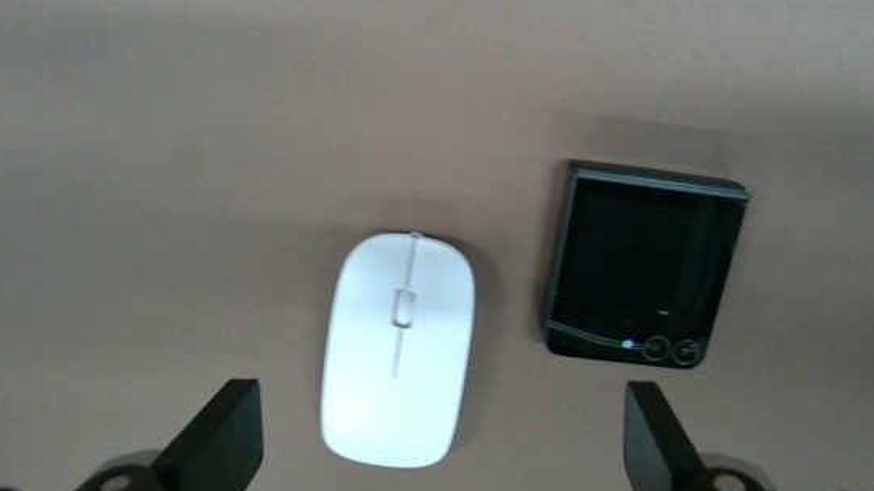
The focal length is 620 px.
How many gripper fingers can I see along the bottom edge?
Two gripper fingers are visible along the bottom edge.

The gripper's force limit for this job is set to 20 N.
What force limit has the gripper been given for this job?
The gripper's force limit is 20 N.

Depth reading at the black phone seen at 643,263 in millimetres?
250

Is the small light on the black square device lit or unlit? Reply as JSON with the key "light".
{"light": "lit"}

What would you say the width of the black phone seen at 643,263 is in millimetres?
72

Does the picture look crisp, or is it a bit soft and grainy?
The picture looks a bit soft and grainy.

